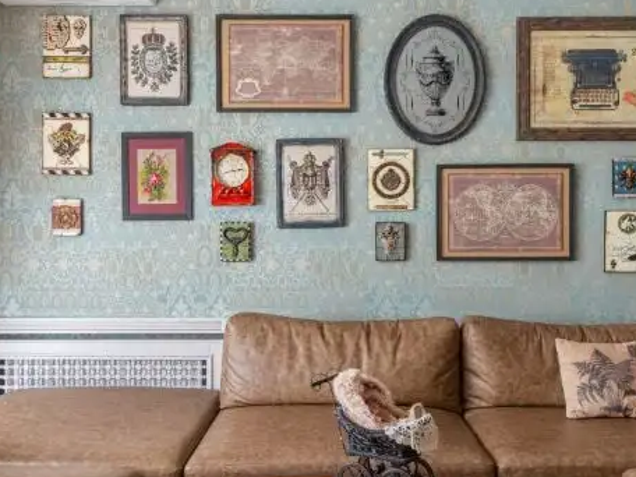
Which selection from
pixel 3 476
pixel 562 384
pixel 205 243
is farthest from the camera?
pixel 205 243

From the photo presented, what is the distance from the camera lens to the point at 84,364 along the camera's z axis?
12.4 feet

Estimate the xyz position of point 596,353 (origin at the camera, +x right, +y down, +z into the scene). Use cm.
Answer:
(120, 50, 317)

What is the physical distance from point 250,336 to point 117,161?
1.13m

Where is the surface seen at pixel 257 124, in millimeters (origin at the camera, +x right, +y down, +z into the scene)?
(-297, -562, 3726)

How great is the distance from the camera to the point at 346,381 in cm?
232

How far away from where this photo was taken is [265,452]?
270 cm

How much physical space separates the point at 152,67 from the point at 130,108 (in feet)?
0.75

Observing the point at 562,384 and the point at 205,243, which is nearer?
the point at 562,384

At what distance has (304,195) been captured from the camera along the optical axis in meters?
3.71

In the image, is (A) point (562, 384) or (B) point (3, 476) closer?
(B) point (3, 476)

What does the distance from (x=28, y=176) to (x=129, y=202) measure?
0.51 m

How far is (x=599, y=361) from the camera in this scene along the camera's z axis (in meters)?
3.14

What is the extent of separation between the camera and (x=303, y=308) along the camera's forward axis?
3742 millimetres

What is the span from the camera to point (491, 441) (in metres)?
2.81

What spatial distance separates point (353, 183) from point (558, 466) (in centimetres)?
168

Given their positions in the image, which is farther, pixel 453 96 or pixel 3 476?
pixel 453 96

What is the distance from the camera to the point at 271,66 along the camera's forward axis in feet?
12.2

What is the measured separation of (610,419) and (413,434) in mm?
1322

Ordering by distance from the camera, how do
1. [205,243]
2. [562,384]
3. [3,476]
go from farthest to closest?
[205,243] > [562,384] > [3,476]

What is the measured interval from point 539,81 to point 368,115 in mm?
858

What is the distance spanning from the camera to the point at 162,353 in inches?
148

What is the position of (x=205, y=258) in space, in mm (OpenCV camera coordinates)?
(-554, 100, 3767)
